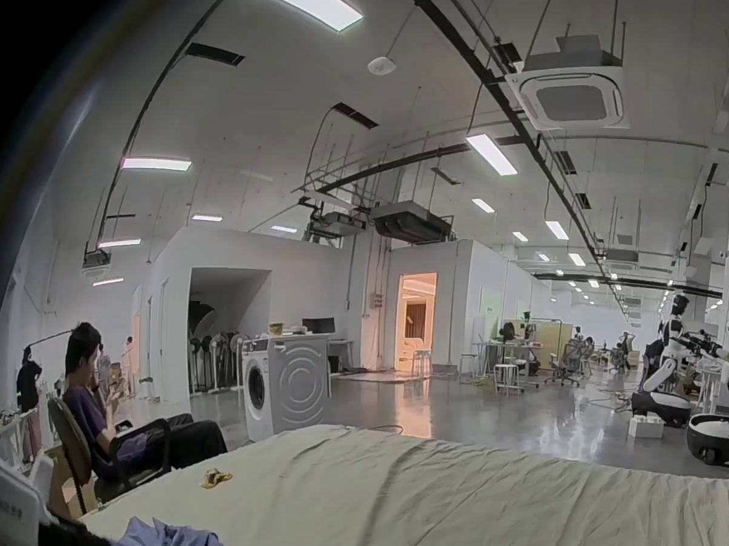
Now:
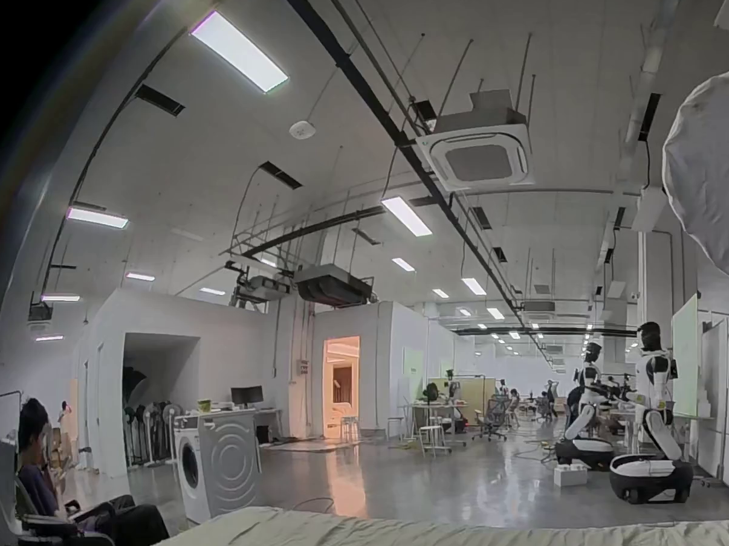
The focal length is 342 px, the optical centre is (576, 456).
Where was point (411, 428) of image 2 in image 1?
[483, 366]
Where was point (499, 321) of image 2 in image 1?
[579, 268]
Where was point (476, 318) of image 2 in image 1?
[555, 264]
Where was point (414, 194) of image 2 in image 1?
[500, 132]
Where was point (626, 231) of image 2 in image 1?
[718, 188]
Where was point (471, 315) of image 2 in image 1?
[550, 260]
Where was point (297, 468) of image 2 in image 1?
[365, 397]
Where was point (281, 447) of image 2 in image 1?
[350, 376]
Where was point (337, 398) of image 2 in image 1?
[410, 334]
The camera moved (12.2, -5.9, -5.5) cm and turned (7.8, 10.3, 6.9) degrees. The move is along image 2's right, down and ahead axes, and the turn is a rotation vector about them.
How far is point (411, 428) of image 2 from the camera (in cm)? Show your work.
Match in image 1: (483, 366)
Lens distortion: too large to triangulate
Estimated depth ≈ 647.7 cm
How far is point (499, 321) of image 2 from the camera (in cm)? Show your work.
Match in image 1: (579, 268)
Lens distortion: too large to triangulate
Estimated depth ≈ 733.2 cm
